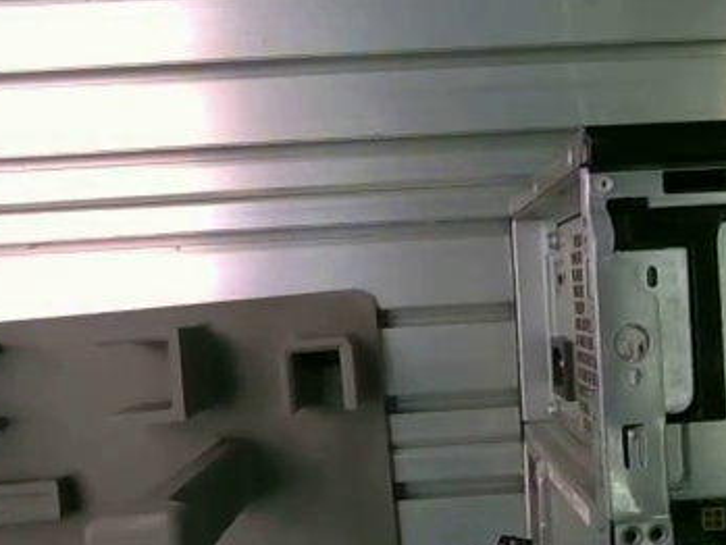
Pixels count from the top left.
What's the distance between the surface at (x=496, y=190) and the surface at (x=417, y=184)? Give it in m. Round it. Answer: Roughly 0.04 m
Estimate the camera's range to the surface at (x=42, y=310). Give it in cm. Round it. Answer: Roughly 39 cm
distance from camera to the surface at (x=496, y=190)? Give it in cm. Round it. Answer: Roughly 38 cm
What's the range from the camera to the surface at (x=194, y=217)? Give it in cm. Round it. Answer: Roughly 39 cm
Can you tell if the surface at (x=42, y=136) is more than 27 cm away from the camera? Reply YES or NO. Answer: YES
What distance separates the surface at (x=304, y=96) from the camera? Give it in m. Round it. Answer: Roughly 0.39 m
